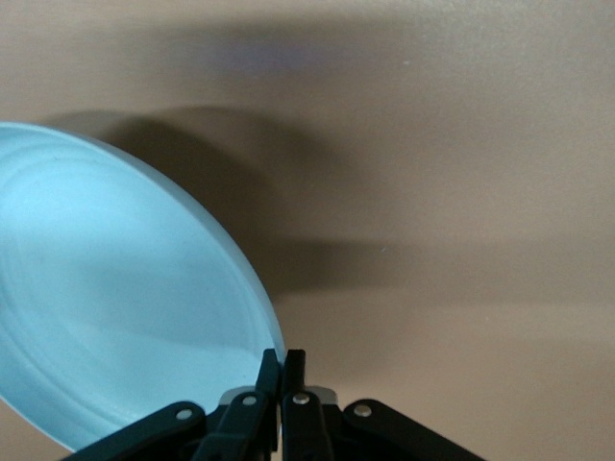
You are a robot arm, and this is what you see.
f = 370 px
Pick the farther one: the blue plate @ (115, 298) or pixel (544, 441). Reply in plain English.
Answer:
I'd go with pixel (544, 441).
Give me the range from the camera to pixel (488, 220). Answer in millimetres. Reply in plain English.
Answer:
Maybe 189 mm.
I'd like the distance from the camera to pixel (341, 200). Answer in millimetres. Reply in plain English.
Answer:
That's 195 mm.
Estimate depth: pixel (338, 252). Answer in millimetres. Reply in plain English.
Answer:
Roughly 211 mm.
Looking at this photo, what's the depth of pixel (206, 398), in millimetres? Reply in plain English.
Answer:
Roughly 191 mm.
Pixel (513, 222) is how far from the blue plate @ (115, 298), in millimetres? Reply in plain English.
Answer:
It's about 202 mm.
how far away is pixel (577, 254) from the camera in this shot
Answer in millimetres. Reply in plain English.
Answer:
I'd say 190 mm.
